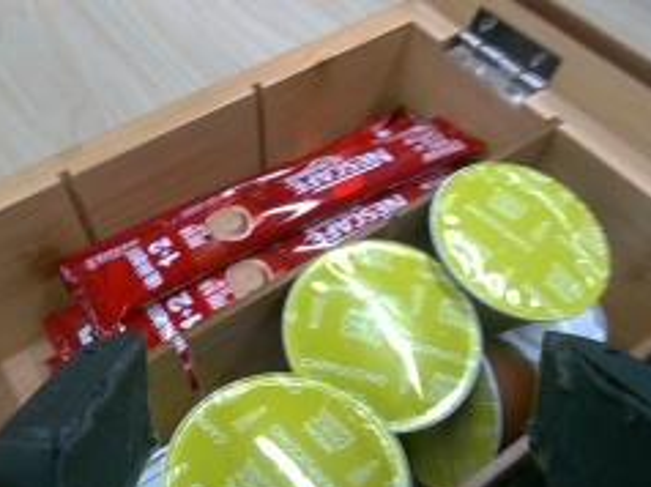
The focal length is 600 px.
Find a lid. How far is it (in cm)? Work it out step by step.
Pixel: (381, 321)
Edge pixels: (301, 277), (474, 381)
Apparent size = √((474 − 301)² + (381 − 277)²) = 202 px
True size ≈ 5.3 cm
Distance = focal length × true size ÷ apparent size = 600 × 5.3 ÷ 202 = 15.7 cm
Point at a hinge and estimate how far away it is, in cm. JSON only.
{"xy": [493, 50], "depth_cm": 20.9}
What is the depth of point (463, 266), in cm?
16.0
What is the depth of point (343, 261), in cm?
16.1
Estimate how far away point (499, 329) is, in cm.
17.0
